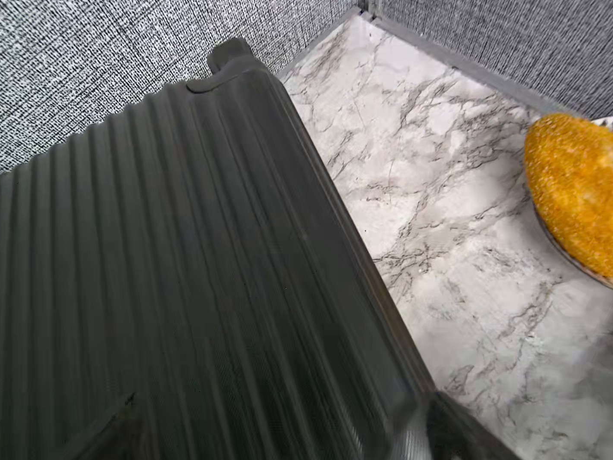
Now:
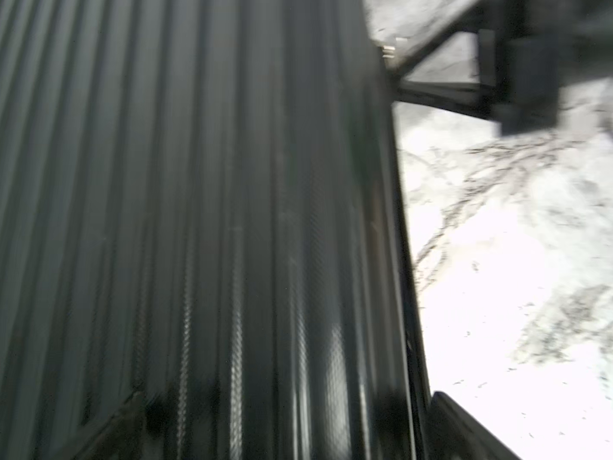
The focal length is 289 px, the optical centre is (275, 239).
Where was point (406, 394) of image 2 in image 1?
moved
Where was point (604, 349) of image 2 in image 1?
hidden
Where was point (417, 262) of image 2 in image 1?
hidden
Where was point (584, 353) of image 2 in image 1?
hidden
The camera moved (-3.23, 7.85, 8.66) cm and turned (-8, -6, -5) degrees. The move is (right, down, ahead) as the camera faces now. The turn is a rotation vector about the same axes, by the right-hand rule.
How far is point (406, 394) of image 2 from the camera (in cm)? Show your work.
In image 1: it moved, so can't triangulate
Depth by eye: about 9.3 cm
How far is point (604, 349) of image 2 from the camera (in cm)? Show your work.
In image 1: hidden, so can't triangulate
Depth by eye: about 21.3 cm
